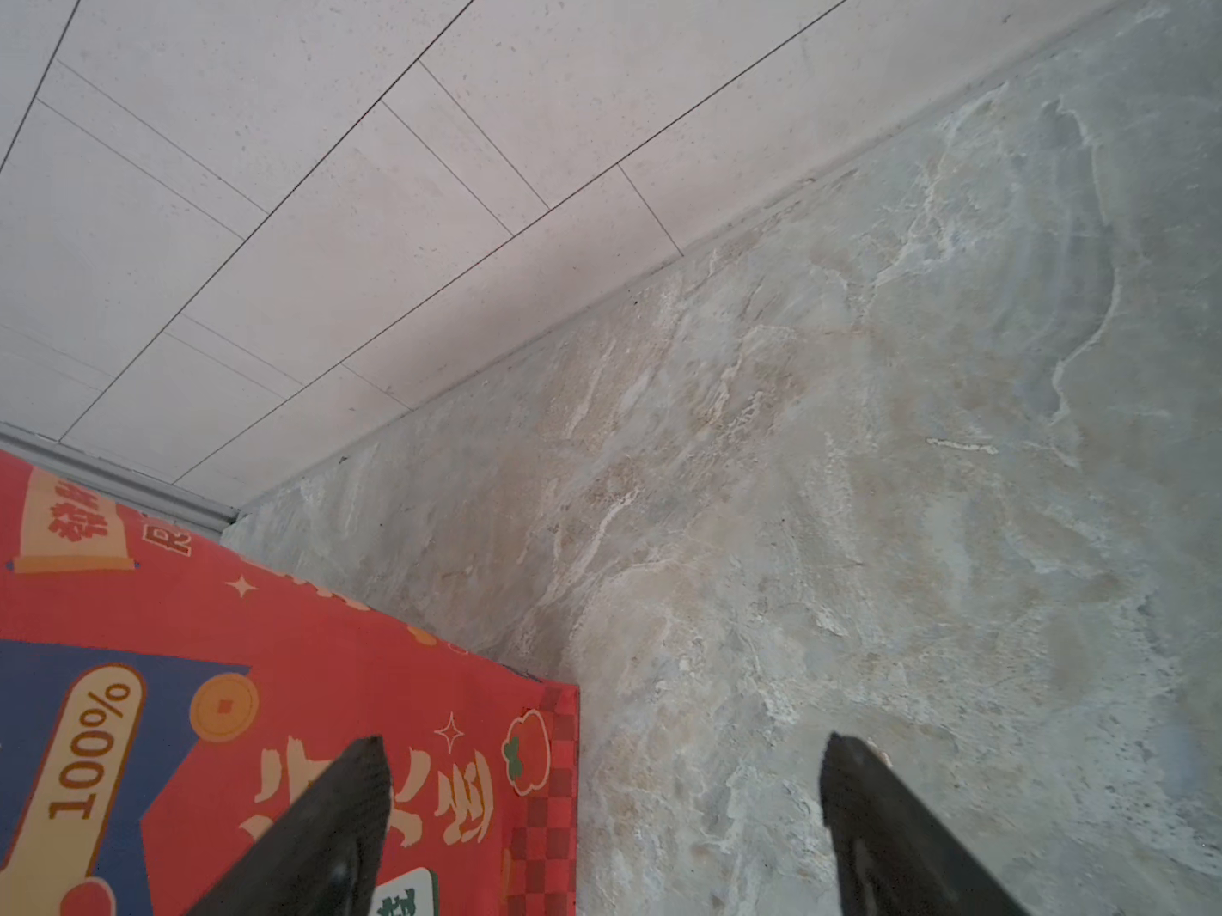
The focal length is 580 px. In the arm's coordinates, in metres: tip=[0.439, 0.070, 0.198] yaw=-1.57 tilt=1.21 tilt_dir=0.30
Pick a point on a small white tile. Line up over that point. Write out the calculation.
Small white tile: at (593, 244)
Where the gripper would land: (897, 837)
Gap right in the picture ≈ -0.103 m
Gap up in the picture ≈ 0.361 m
Picture right, in the arm's axes = (cos(yaw), sin(yaw)) = (cos(-1.57), sin(-1.57)) = (0.001, -1.000)
Picture up, in the arm's axes = (-sin(yaw), cos(yaw)) = (1.000, 0.001)
Move = gap right · picture right + gap up · picture up = -0.103 · (0.001, -1.000) + 0.361 · (1.000, 0.001) = (0.361, 0.103) m
Target = tip + move = (0.439, 0.070) + (0.361, 0.103) = (0.800, 0.173) m
Distance to move = √(0.361² + 0.103²) = 0.375 m
Lined up already (within 0.02 m)? 0.375 ≥ 0.02, so no
